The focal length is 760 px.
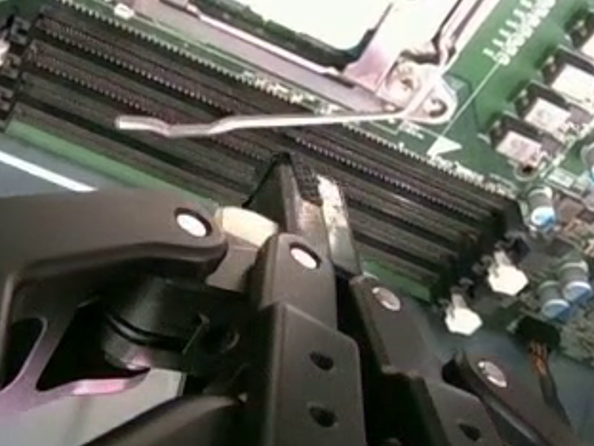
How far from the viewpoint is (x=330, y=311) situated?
113mm

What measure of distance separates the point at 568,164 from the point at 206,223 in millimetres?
124

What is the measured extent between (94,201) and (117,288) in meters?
0.013

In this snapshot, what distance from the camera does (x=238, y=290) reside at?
11.6cm

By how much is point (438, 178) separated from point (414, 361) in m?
0.101

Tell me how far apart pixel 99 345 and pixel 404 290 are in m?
0.142

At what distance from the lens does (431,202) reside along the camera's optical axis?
21.6 cm

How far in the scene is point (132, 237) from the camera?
0.104 meters

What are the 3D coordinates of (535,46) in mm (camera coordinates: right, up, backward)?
(56, 42, -185)

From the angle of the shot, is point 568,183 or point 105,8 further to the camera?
point 568,183

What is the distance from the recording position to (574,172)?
0.686 ft

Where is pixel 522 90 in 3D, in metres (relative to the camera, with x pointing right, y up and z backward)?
(0.056, 0.033, -0.193)

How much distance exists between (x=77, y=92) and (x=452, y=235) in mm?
112

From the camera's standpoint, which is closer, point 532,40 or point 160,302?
point 160,302

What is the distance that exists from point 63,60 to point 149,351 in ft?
0.343

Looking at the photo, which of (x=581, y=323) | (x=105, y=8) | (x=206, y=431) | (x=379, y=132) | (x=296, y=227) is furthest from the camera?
(x=581, y=323)

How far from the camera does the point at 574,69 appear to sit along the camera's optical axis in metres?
0.180

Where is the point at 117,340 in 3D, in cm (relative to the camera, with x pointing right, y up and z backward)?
(-2.7, -1.8, -11.1)

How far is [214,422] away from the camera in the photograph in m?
0.085

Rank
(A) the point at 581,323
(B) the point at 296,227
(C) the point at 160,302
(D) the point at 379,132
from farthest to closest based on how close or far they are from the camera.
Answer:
(A) the point at 581,323 → (D) the point at 379,132 → (B) the point at 296,227 → (C) the point at 160,302

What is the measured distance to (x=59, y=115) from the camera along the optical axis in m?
0.201

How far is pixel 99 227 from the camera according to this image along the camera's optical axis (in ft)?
0.336

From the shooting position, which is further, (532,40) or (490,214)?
(490,214)
